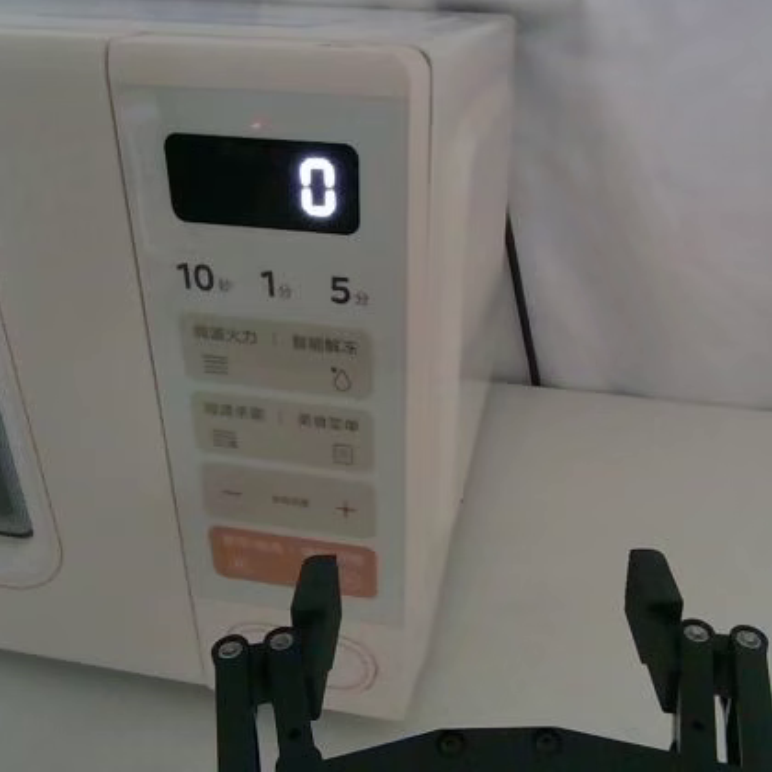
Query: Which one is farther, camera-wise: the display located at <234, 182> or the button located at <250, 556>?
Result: the button
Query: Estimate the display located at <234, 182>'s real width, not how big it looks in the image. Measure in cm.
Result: ~2.3 centimetres
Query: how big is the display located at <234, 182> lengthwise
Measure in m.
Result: ~0.051 metres
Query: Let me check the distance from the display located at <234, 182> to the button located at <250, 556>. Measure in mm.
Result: ~129 millimetres
